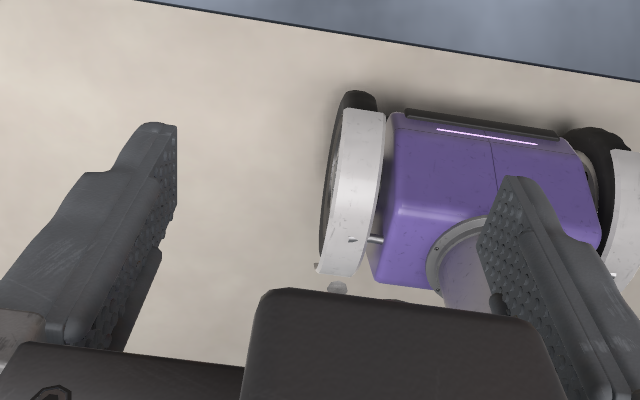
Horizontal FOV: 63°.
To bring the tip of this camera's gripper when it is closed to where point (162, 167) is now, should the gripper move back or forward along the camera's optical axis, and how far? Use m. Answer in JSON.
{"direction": "back", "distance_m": 0.023}

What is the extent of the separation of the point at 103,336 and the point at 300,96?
1.028m

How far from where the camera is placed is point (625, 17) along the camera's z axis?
0.743ft

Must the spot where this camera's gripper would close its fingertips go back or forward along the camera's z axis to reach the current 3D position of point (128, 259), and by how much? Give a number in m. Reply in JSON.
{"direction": "back", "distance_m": 0.040}

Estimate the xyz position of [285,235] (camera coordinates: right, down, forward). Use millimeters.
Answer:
(-87, 89, 1318)

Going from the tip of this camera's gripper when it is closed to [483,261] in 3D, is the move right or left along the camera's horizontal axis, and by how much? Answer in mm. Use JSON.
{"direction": "right", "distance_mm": 45}

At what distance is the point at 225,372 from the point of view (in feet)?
0.234

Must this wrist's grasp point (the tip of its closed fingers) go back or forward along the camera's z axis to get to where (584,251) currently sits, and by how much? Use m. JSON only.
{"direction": "back", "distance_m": 0.033}

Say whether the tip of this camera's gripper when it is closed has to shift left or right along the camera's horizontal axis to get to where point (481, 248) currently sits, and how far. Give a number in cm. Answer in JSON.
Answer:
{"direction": "right", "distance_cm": 4.5}

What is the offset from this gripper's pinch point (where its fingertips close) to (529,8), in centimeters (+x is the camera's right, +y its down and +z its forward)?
(8.5, -7.9, 6.7)

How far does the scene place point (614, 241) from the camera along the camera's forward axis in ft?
2.836

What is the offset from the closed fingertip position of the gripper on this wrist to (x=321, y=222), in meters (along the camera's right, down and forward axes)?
(-0.002, 0.051, 0.950)

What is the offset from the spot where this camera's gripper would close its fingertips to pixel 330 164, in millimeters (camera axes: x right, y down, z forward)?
(18, -73, 970)

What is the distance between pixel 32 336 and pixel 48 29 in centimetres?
113.8

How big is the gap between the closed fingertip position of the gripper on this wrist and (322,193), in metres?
1.085

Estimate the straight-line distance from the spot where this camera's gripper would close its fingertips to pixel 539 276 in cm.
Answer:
6.3

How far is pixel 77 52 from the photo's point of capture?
1.066 metres

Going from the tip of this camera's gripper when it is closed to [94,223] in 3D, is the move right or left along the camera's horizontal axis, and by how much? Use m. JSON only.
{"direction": "left", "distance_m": 0.051}

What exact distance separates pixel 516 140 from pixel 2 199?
1.186 meters

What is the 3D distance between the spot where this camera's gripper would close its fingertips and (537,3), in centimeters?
13.7
